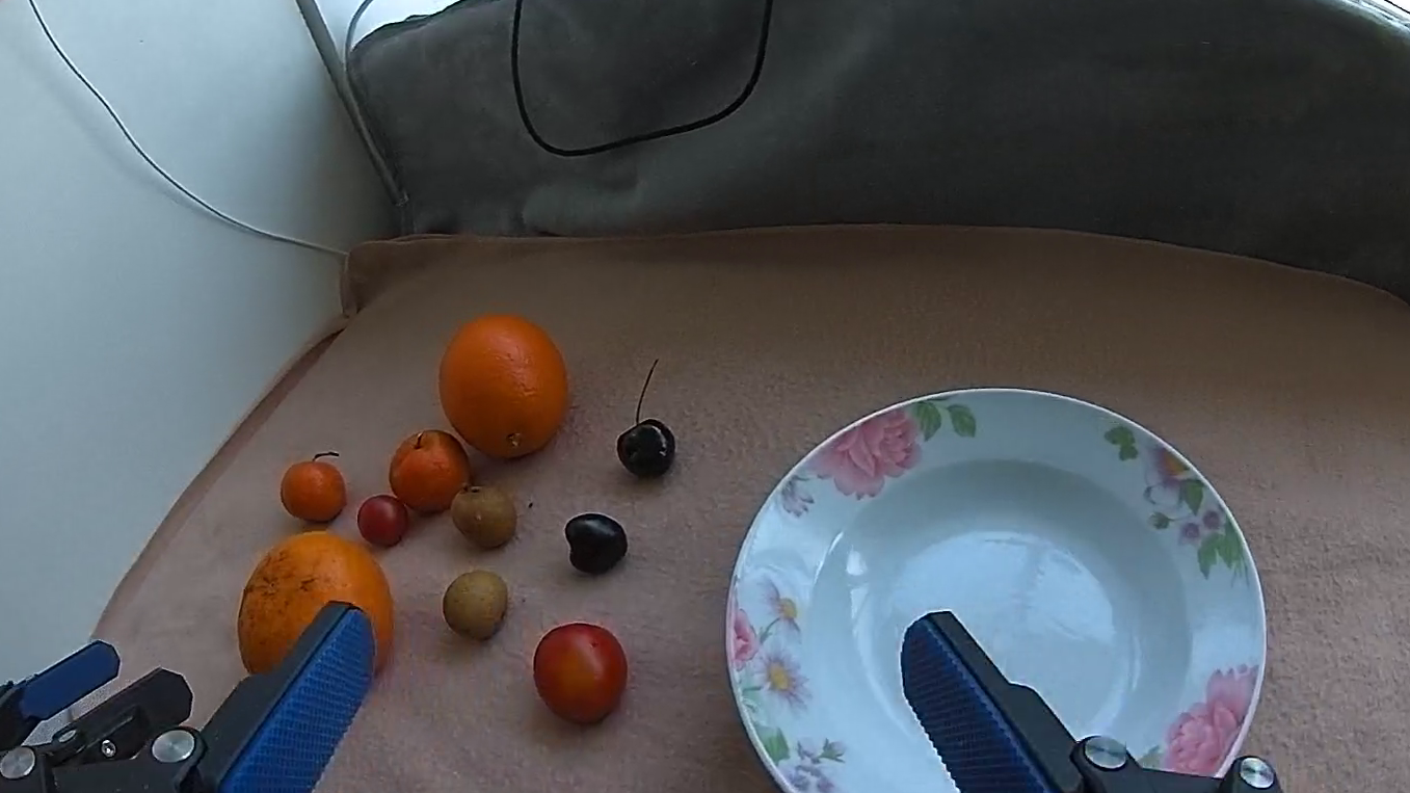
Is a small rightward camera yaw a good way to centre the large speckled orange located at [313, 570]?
No.
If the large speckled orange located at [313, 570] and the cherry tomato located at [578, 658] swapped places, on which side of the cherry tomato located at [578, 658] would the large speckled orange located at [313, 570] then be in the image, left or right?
Right.
